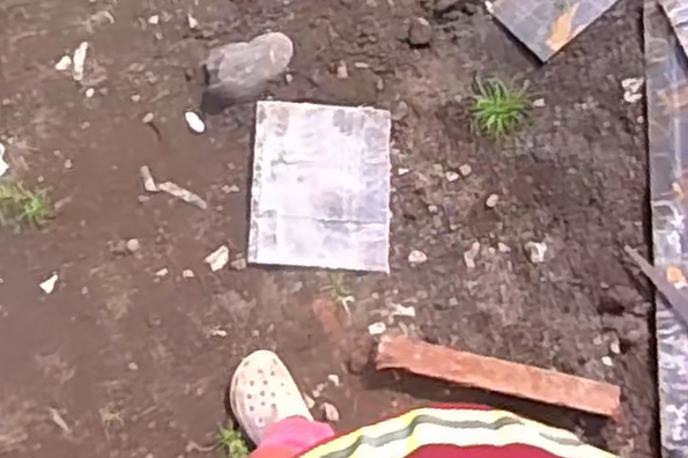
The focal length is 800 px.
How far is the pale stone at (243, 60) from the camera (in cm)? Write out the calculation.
Edge pixels: (207, 79), (293, 53)
Actual span ≈ 17.1 cm
Apparent span = √((293 − 207)² + (79 − 53)²) = 90 px
Depth = focal length × actual span / apparent span = 800 × 17.1 / 90 = 152.0 cm
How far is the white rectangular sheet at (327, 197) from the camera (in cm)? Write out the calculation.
Edge pixels: (319, 103), (319, 269)
Actual span ≈ 30.6 cm
Apparent span = 269 − 103 = 166 px
Depth = focal length × actual span / apparent span = 800 × 30.6 / 166 = 147.5 cm
